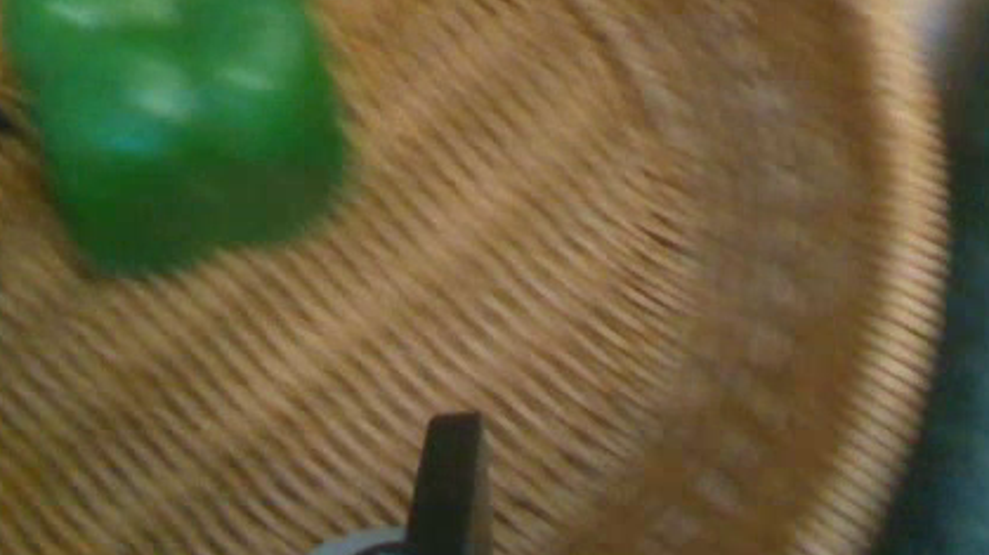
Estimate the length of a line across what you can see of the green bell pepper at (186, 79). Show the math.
Real size ≈ 5.8 cm
Edges: (29, 126), (323, 39)
Size in pixels = sqrt((323 - 29)^2 + (126 - 39)^2) = 307 px
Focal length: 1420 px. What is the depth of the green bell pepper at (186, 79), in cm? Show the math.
Depth = focal length * real size / size in pixels = 1420 * 5.8 / 307 = 26.8 cm
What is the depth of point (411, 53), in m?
0.343
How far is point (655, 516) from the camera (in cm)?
31.7
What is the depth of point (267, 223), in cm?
31.6
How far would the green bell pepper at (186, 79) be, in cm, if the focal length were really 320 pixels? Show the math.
Depth = focal length * real size / size in pixels = 320 * 5.8 / 307 = 6.0 cm
